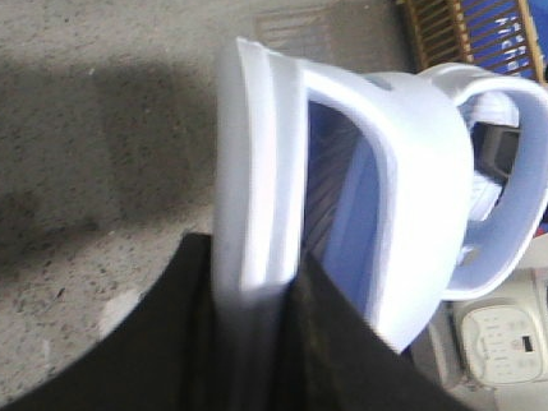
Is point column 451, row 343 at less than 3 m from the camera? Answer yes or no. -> yes
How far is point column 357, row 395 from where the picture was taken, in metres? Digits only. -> 0.072
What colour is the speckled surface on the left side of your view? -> It is a brownish grey with darker speckles.
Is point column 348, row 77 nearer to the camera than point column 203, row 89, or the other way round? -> point column 348, row 77
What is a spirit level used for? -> It is used to check whether a surface is perfectly horizontal or vertical.
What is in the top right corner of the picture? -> A yellowish-brown slatted rack or basket
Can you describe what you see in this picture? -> A pale, curved object with a loop on one side is close to the camera above a speckled surface, with assorted items along the right side and blurry dark shapes at the bottom.
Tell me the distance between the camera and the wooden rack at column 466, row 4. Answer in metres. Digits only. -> 1.361
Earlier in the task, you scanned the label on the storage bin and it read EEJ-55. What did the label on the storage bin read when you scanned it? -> EEJ-55
